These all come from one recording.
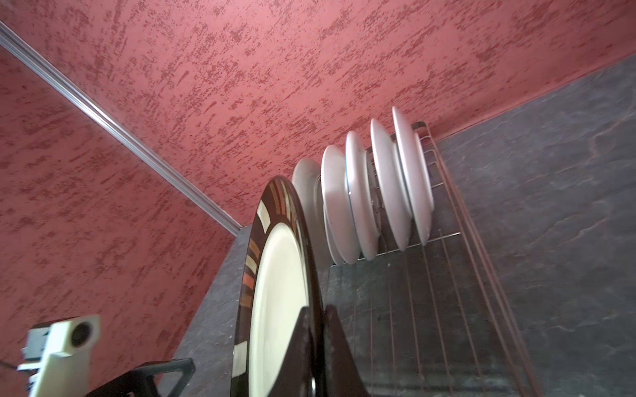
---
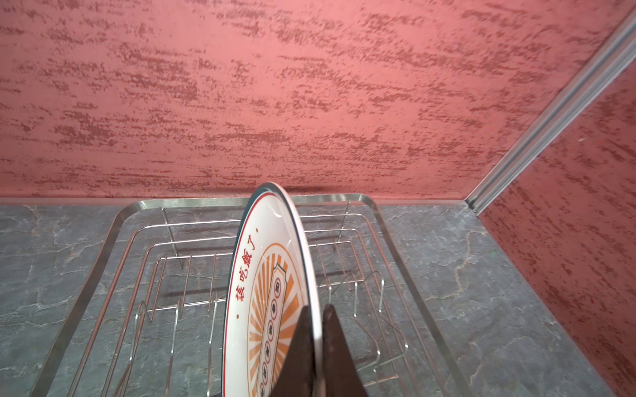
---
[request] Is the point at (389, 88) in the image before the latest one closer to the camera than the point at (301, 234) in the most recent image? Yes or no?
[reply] No.
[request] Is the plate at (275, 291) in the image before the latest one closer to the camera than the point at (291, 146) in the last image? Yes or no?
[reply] Yes.
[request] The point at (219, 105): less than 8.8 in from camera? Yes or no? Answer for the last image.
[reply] No.
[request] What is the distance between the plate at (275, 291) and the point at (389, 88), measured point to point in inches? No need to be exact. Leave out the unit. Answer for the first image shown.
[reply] 19
